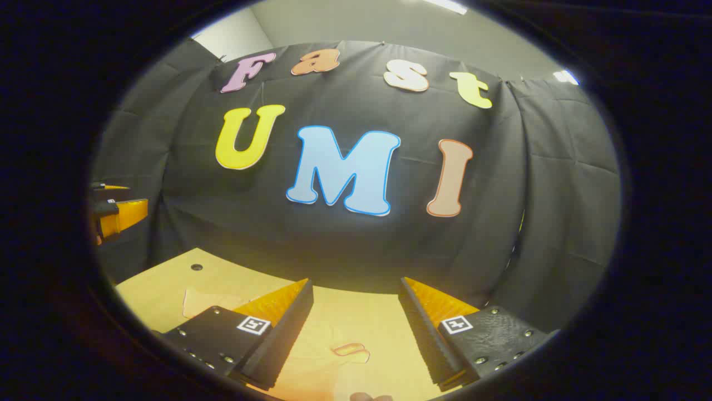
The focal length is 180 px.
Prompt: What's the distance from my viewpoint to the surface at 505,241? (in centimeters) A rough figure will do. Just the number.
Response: 58

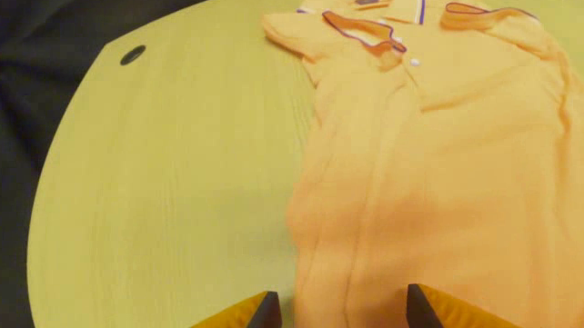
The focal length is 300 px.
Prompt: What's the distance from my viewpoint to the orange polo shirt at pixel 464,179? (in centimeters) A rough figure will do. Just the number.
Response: 18

